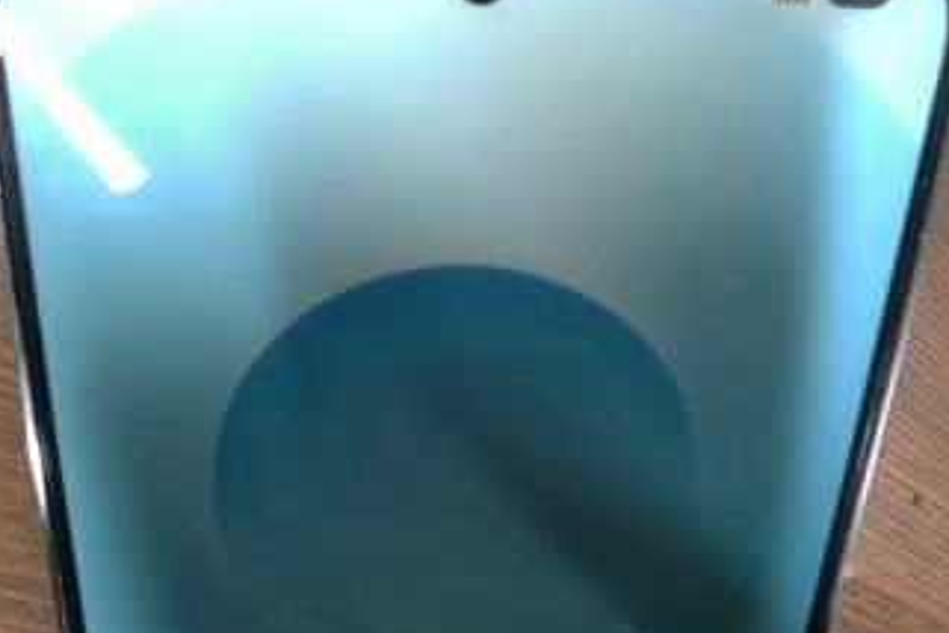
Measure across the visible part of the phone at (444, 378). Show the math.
Actual size ≈ 6.8 cm
Endpoints: (25, 378), (891, 378)
Size in pixels = 891 - 25 = 866 px
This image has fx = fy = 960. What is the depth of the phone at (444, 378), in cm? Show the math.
Depth = focal length × actual size / size in pixels = 960 × 6.8 / 866 = 7.5 cm
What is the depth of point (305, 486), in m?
0.079
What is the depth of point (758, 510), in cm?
8.0
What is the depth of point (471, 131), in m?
0.071
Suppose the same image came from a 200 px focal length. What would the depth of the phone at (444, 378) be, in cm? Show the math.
Depth = focal length × actual size / size in pixels = 200 × 6.8 / 866 = 1.6 cm
